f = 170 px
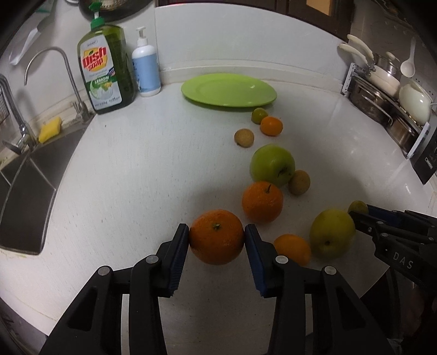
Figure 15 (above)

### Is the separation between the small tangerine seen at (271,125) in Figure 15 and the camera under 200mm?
No.

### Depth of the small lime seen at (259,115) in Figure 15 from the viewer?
261mm.

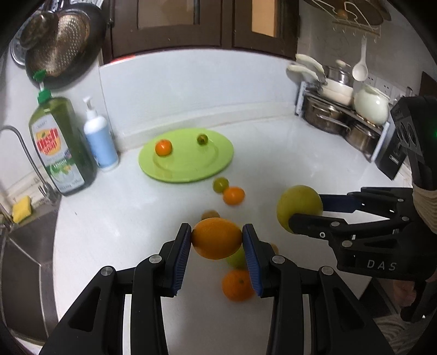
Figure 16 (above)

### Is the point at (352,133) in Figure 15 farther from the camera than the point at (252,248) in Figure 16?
Yes.

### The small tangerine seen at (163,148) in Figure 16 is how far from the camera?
365mm.

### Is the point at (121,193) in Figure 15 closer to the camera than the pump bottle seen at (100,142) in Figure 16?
Yes.

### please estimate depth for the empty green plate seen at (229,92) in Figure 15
351mm.

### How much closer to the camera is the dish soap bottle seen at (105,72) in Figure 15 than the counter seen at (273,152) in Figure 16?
172mm.

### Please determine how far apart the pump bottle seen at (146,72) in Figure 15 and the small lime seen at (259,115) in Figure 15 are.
277mm.

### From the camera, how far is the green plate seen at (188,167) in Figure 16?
352mm.

